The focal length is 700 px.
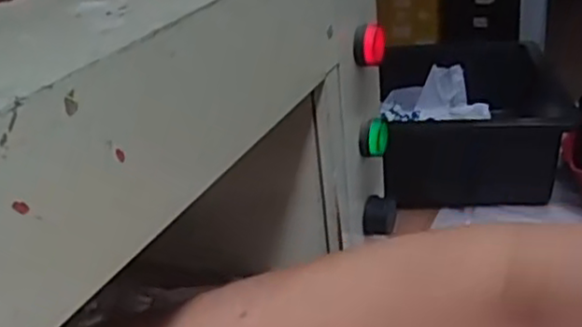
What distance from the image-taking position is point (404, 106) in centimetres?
97.5

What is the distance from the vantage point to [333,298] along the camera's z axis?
0.34m

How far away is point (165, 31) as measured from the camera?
271 mm

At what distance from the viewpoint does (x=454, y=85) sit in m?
0.98

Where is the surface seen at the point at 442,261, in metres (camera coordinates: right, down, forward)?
(0.075, 0.048, 0.338)

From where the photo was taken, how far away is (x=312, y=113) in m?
0.44

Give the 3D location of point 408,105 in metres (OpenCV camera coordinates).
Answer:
(0.164, -0.079, 0.978)

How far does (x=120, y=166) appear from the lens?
0.25m

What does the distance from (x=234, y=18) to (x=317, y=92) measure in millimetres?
112

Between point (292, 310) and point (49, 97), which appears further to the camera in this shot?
point (292, 310)

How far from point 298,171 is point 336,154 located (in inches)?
1.22

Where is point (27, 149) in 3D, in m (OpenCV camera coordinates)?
(-0.077, -0.004, 0.211)

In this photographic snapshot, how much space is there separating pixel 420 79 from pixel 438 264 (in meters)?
0.68

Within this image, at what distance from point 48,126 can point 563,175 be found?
2.196 ft

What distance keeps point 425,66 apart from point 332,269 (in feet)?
2.20

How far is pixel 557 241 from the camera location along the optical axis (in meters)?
0.33

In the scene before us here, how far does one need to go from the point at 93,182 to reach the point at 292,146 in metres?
0.23

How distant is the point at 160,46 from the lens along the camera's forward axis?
10.61 inches

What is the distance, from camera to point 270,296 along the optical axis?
13.58 inches
